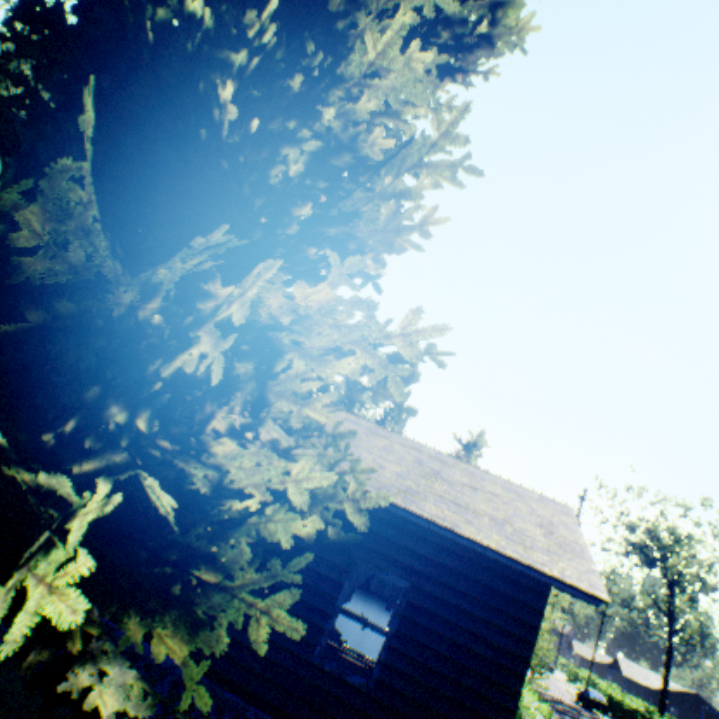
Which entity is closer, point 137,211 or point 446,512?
point 137,211

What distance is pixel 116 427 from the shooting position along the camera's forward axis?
623 cm

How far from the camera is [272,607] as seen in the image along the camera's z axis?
17.9 feet

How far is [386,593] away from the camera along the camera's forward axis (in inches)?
745

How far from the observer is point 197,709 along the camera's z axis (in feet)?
31.4

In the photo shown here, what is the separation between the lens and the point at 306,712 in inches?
361

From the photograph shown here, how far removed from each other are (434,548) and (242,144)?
278 inches

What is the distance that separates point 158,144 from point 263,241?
5.90ft

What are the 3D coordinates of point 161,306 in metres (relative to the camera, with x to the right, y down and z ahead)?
(-1.69, -0.49, 5.01)

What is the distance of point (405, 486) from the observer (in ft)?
32.8

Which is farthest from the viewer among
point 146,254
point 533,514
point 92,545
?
point 533,514

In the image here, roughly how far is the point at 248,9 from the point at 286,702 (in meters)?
10.1

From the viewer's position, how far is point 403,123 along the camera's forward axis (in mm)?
8983

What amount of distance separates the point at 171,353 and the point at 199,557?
1997 millimetres

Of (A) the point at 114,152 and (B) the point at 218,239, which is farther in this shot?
(A) the point at 114,152

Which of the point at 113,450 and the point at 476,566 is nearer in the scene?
the point at 113,450

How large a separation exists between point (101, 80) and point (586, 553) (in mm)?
10629

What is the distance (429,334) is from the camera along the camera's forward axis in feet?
21.8

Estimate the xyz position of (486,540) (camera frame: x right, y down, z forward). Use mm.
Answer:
(1954, 2666, 8531)

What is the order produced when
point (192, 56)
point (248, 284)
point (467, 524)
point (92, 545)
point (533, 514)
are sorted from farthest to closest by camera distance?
point (533, 514) > point (467, 524) > point (192, 56) > point (92, 545) > point (248, 284)

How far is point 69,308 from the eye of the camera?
17.5ft

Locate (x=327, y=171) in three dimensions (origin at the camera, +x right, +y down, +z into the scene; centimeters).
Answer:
(-40, -247, 706)

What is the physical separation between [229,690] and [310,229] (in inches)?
287
